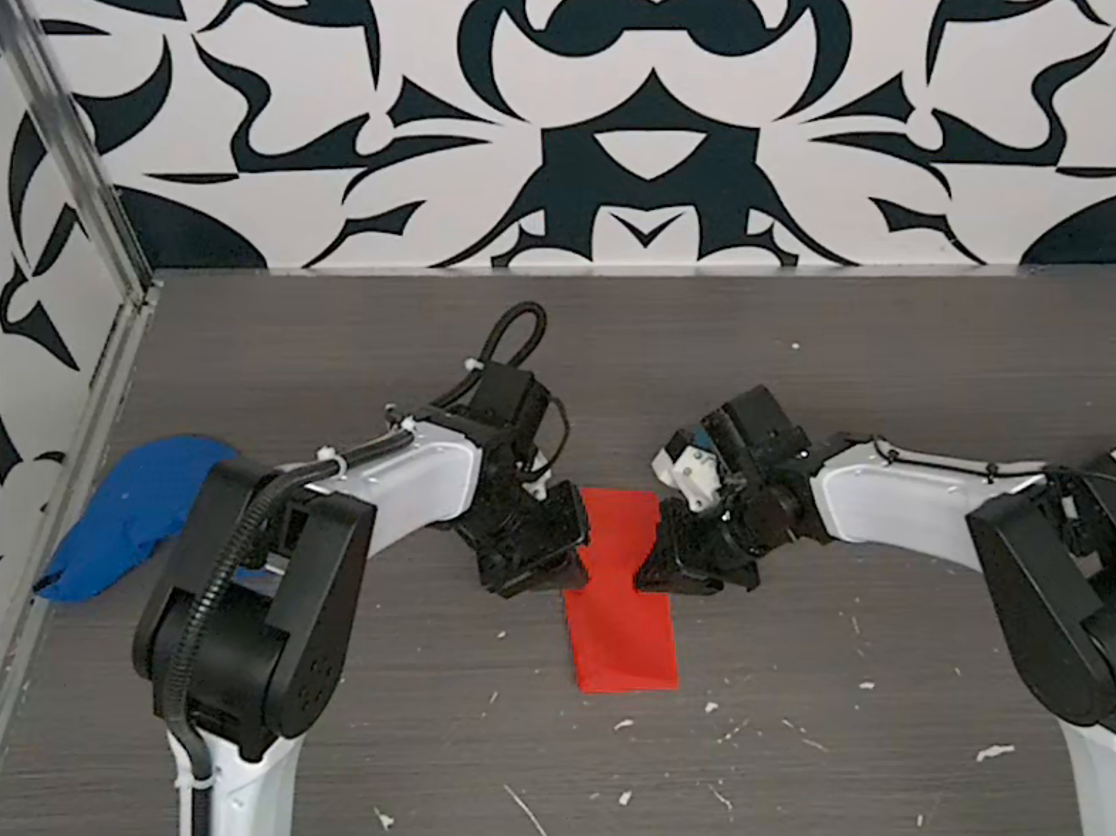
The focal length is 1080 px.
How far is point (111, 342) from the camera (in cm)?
125.4
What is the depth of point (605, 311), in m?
1.261
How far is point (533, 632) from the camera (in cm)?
95.3
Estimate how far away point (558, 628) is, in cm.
95.7
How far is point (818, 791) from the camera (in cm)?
87.1
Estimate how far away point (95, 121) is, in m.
1.133
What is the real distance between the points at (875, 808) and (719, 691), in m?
0.153
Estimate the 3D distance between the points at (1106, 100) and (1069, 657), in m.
0.779
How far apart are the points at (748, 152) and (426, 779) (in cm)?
71.7
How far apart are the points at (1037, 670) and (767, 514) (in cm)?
25.5
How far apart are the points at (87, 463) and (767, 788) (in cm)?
76.0
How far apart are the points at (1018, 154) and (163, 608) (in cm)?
100.4
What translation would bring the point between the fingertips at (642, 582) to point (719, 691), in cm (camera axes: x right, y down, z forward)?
6.3, 8.1, -6.8
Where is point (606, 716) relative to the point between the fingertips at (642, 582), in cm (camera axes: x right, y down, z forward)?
-3.3, 9.9, -7.8
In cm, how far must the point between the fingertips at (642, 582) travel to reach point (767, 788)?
21.1
